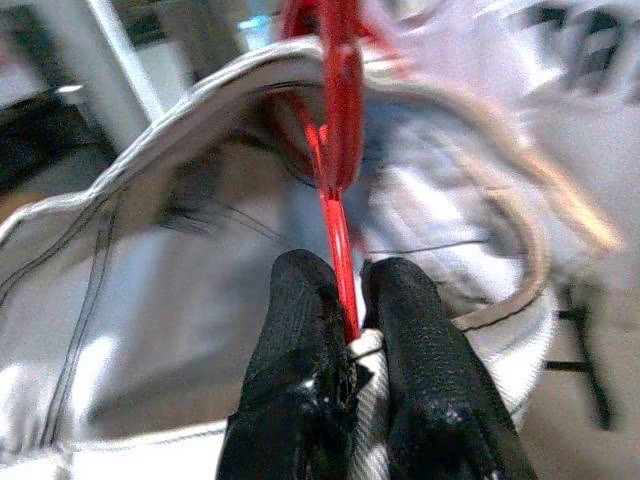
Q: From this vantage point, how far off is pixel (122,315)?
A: 14 cm
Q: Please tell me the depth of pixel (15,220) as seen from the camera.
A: 13 cm
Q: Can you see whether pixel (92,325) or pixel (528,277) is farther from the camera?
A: pixel (92,325)
